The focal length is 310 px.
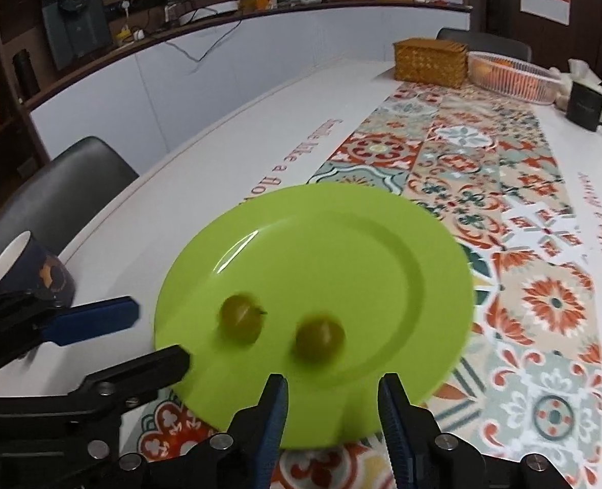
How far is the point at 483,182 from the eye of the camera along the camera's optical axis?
0.29 meters

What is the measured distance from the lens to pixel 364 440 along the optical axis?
5.46 inches

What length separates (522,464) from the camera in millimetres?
51

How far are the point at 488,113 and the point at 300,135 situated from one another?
0.34 meters

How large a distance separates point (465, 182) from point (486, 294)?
0.15 metres

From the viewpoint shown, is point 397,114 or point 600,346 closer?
point 600,346

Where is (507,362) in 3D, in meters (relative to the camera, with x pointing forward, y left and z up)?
(0.152, -0.126, -0.068)

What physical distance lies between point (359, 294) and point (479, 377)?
0.312 ft

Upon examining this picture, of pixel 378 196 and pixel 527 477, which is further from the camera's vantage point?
pixel 378 196

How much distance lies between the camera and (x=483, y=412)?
13.4 cm

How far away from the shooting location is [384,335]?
6.99 inches

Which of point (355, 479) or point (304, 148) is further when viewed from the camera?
point (304, 148)

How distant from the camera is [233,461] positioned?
6.6 cm

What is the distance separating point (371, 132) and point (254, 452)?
0.42 meters

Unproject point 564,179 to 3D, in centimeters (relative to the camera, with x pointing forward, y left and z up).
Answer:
(29.0, -32.4, 10.0)

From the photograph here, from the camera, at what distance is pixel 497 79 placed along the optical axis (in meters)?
0.55

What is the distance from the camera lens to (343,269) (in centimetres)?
22.3

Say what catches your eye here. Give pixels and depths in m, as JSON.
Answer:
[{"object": "plate", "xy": [405, 263], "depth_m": 0.211}]
